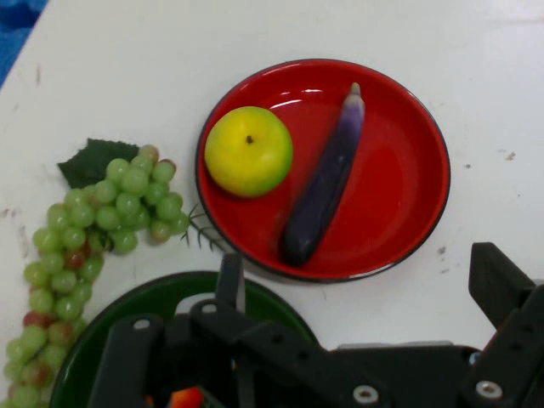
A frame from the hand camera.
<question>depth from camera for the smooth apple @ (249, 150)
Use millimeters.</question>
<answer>458 mm.</answer>
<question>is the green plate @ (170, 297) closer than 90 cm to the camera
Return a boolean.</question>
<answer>True</answer>
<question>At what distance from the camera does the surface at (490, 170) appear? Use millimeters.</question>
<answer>537 mm.</answer>
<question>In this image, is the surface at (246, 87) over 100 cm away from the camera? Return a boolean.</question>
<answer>False</answer>
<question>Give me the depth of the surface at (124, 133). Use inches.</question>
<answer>21.7 in.</answer>
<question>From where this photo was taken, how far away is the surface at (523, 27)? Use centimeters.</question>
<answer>62.0 cm.</answer>
